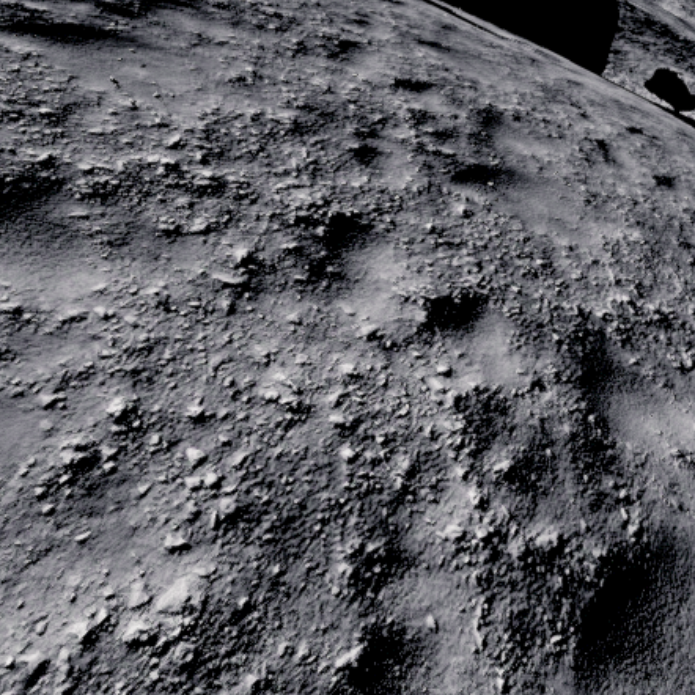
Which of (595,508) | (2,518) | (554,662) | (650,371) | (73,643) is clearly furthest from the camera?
(650,371)

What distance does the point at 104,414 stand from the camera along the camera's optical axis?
90.9 inches

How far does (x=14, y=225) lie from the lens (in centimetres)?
280

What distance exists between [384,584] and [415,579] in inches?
6.2

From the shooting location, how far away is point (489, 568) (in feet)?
8.12

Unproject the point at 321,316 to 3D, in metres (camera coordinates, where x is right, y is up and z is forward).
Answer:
(-0.16, 0.20, 3.15)

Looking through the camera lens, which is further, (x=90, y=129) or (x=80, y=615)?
(x=90, y=129)

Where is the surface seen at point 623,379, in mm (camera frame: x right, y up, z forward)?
(2079, -229, 3798)

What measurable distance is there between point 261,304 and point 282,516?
1284mm

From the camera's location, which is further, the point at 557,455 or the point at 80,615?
the point at 557,455

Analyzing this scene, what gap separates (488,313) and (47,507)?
2947mm

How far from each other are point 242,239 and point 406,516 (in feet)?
6.65

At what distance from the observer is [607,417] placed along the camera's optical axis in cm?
346

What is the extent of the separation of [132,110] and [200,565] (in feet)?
11.3

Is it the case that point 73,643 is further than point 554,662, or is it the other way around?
point 554,662

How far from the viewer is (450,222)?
441 centimetres

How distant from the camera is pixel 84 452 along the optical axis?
2.18 m

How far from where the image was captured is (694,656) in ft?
8.33

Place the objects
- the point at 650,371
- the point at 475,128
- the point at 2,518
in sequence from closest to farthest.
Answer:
the point at 2,518 → the point at 650,371 → the point at 475,128

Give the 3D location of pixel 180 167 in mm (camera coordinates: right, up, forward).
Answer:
(-1228, 1330, 3619)

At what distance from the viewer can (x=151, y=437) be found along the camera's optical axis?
7.60 ft

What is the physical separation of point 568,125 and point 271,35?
472 cm

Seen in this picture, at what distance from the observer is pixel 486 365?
338 centimetres
